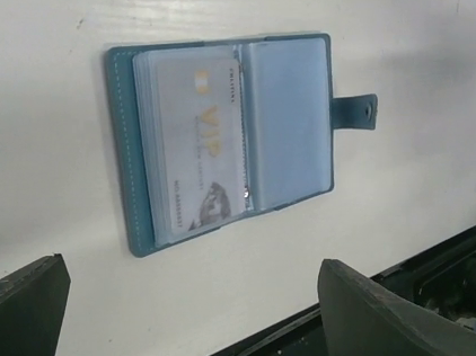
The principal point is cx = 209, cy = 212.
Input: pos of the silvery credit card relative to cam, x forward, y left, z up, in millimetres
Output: (247, 6, 65)
